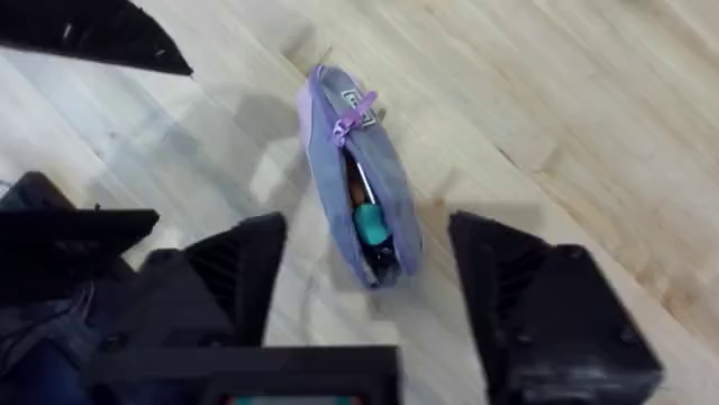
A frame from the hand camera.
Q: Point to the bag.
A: (338,169)
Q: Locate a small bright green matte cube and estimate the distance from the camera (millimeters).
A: I can't see the small bright green matte cube here.
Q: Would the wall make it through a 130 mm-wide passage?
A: I can't find the wall in this picture.
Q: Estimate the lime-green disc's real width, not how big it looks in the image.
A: The camera can't see the lime-green disc from here.
